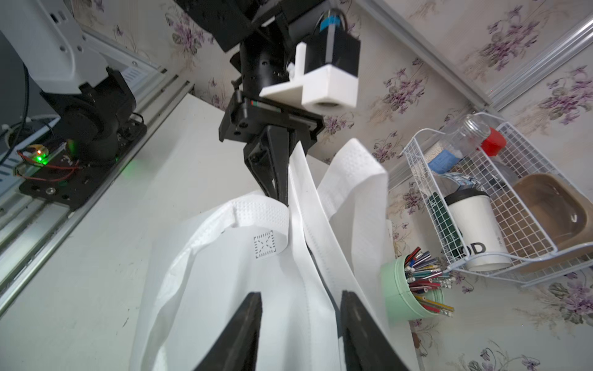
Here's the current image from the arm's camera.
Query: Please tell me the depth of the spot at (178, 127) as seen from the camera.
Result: 0.495 m.
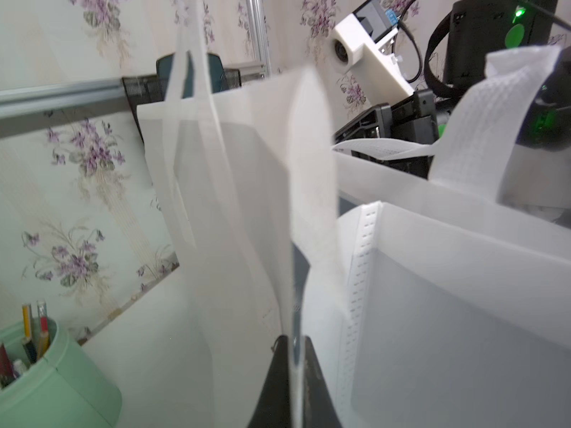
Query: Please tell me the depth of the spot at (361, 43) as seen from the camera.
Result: 0.190 m.
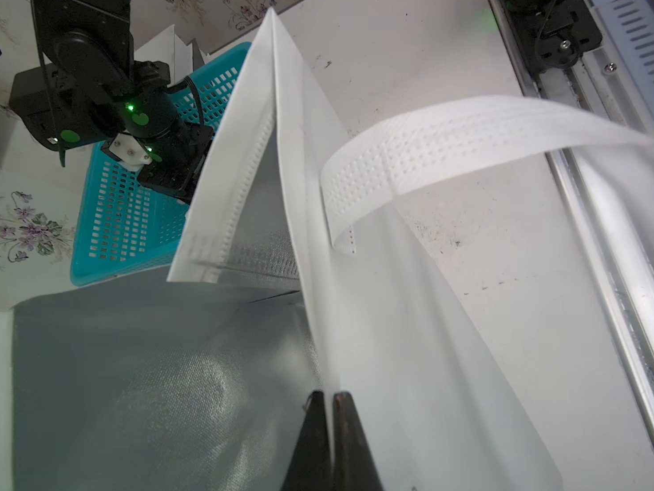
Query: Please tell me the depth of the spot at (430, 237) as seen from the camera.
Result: 0.347 m.
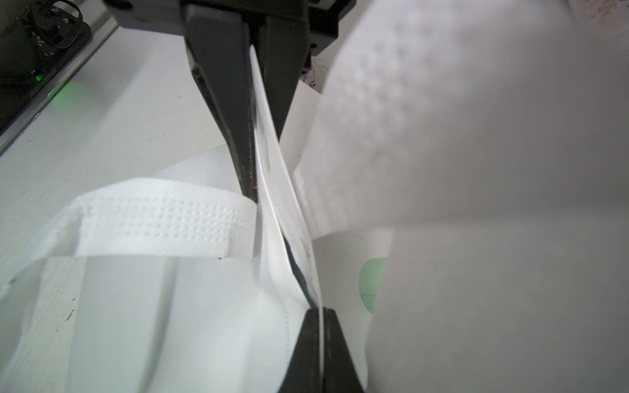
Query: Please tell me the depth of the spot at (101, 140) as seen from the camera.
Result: 0.284 m.
